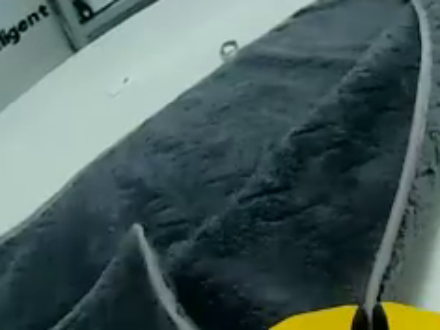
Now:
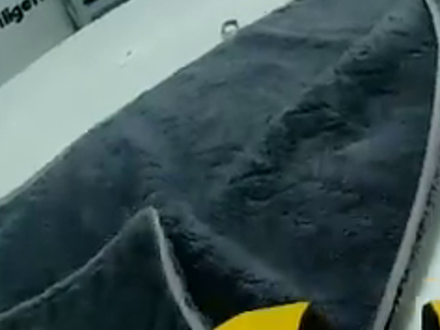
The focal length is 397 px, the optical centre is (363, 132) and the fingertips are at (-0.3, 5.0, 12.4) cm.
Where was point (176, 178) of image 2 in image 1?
[188, 207]
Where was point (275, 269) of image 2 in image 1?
[290, 296]
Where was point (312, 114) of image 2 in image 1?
[318, 133]
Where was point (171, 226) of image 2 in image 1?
[177, 254]
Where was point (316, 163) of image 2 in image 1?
[325, 183]
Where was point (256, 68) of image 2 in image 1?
[259, 89]
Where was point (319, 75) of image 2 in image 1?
[325, 95]
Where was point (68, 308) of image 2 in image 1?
out of view
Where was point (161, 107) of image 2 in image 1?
[166, 133]
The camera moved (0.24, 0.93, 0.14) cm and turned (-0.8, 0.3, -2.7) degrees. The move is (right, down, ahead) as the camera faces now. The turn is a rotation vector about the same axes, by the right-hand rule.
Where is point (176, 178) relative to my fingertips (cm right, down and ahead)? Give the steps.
In image 1: (188, 207)
Lens distortion: too large to triangulate
Estimated depth ≈ 21.9 cm
Right of the camera ≈ -11.3 cm
Down from the camera ≈ 2.8 cm
Offset = (right, down, depth) − fingertips = (-11.3, 2.8, 21.9) − (-0.3, 5.0, 12.4) = (-11.0, -2.2, 9.5) cm
Between the fingers? no
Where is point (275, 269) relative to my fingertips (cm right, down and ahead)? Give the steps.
In image 1: (290, 296)
Lens distortion: too large to triangulate
Estimated depth ≈ 15.6 cm
Right of the camera ≈ -3.7 cm
Down from the camera ≈ 5.7 cm
Offset = (right, down, depth) − fingertips = (-3.7, 5.7, 15.6) − (-0.3, 5.0, 12.4) = (-3.4, 0.7, 3.2) cm
Between the fingers? no
